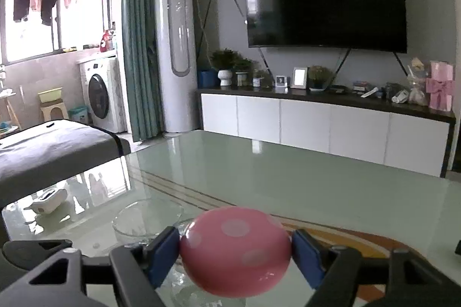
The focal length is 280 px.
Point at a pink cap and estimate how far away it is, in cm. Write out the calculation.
Location: (235, 255)
Endpoints: (180, 252), (291, 252)
Apparent size = 291 − 180 = 111 px
Physical size ≈ 5.0 cm
Distance from the camera = focal length × physical size ÷ apparent size = 280 × 5.0 ÷ 111 = 12.6 cm
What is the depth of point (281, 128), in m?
2.089
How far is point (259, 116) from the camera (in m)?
2.162
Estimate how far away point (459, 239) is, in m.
0.343
